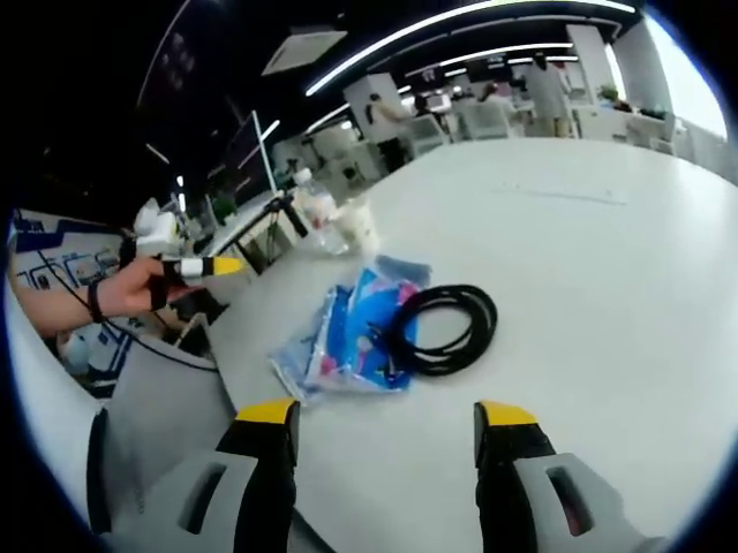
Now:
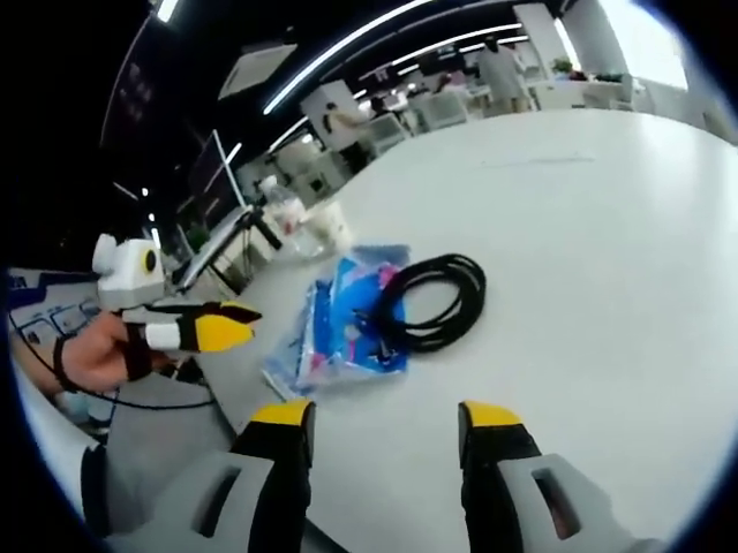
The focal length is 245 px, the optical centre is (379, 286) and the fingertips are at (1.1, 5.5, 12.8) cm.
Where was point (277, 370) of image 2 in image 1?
[287, 364]
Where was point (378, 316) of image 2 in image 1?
[390, 334]
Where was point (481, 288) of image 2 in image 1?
[492, 325]
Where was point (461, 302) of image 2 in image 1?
[471, 334]
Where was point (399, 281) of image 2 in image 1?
[415, 302]
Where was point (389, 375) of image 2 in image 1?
[393, 391]
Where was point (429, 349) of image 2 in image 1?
[434, 374]
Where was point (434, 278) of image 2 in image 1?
[448, 304]
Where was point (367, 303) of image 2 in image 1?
[382, 318]
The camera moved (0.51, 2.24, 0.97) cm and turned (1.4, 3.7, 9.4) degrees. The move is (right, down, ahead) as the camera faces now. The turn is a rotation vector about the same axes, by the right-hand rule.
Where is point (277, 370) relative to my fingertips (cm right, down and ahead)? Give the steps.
In image 1: (287, 364)
Lens distortion: small
With the camera's turn undone = (287, 364) rotated by (-1.4, -3.7, -9.4) degrees = (283, 389)
Parallax in y = 389 - 370 = 19 px
Pixels from centre = 389 - 286 = 103 px
Depth = (focal length * move down - pixels from centre * move ahead) / parallax = (245 * 2.24 - 103 * 0.97) / 19 = (548.8 - 99.91) / 19 = 448.89 / 19 = 23.6 cm
Right of the camera ≈ -11.0 cm
Down from the camera ≈ 9.0 cm
Offset = (right, down, depth) - fingertips = (-11.0, 9.0, 23.6) - (1.1, 5.5, 12.8) = (-12.1, 3.5, 10.8) cm
Between the fingers? no
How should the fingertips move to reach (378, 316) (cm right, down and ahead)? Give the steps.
In image 1: (390, 334)
Lens distortion: small
With the camera's turn undone = (390, 334) rotated by (-1.4, -3.7, -9.4) degrees = (382, 339)
Parallax in y = 339 - 316 = 23 px
Pixels from centre = 339 - 286 = 53 px
Depth = (focal length * move down - pixels from centre * move ahead) / parallax = (245 * 2.24 - 53 * 0.97) / 23 = (548.8 - 51.41) / 23 = 497.39 / 23 = 21.6 cm
Right of the camera = (x - centre x) * depth / focal length = (378 - 379) * 21.6 / 245 = -0.1 cm
Down from the camera = (y - centre y) * depth / focal length = (316 - 286) * 21.6 / 245 = 2.6 cm
Offset = (right, down, depth) - fingertips = (-0.1, 2.6, 21.6) - (1.1, 5.5, 12.8) = (-1.2, -2.9, 8.8) cm
Between the fingers? no
